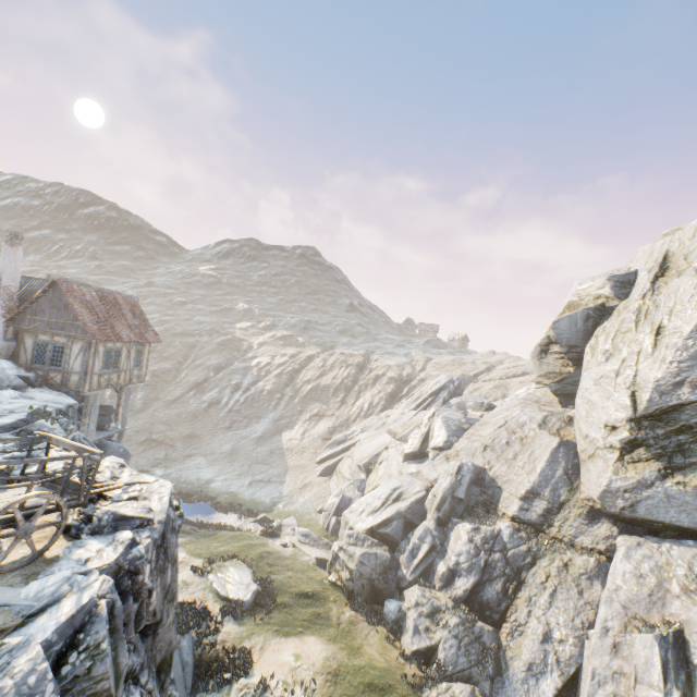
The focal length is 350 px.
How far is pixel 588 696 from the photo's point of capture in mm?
11883

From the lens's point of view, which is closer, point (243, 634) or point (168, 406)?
point (243, 634)

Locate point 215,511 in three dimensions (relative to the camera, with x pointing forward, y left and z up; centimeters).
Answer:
(2752, 1053, -1285)

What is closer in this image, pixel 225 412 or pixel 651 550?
pixel 651 550

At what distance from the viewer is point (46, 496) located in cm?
578

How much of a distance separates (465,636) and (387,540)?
6.90m

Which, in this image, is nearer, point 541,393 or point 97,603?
point 97,603

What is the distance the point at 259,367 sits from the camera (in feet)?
180

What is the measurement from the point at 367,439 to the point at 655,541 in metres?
24.2

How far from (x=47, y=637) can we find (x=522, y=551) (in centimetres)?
1846

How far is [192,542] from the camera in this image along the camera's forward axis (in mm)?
21484

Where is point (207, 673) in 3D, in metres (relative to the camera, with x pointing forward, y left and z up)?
(11.72, 4.74, -10.93)

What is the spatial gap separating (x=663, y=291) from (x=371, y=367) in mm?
43046

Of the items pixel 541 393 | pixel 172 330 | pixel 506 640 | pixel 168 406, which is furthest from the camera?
pixel 172 330

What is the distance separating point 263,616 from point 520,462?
51.6 feet

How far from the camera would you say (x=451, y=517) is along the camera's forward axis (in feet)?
67.1

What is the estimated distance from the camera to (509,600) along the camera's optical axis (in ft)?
51.8

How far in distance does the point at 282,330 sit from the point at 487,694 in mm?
65153

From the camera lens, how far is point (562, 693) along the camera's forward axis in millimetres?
13078

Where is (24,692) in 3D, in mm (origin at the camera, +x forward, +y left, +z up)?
(3699, 3439, -3647)

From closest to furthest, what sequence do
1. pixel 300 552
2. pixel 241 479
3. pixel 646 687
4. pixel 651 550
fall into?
pixel 646 687, pixel 651 550, pixel 300 552, pixel 241 479

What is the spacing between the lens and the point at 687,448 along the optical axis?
13.1 metres

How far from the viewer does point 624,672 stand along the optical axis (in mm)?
11727
